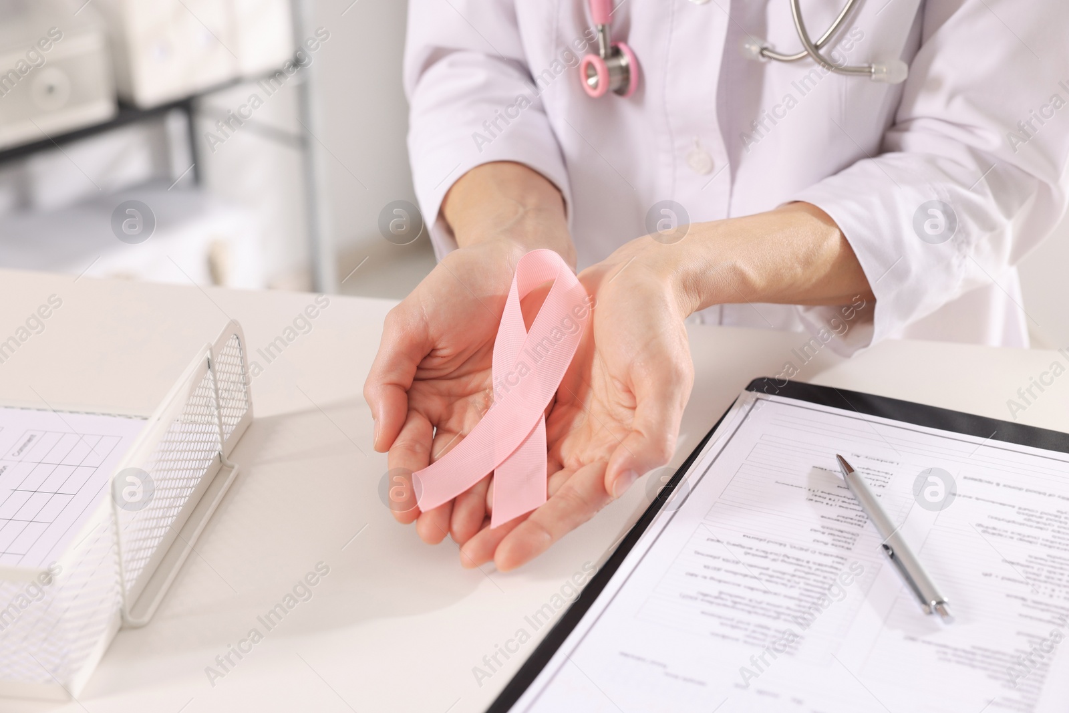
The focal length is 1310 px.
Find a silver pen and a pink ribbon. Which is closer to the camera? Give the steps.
Silver pen: at (895, 544), depth ≈ 64.2 cm
Pink ribbon: at (516, 395), depth ≈ 74.2 cm
Depths: 64.2 < 74.2
Closer: silver pen
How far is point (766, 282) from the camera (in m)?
0.813
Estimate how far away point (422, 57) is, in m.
1.035
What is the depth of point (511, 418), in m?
0.734
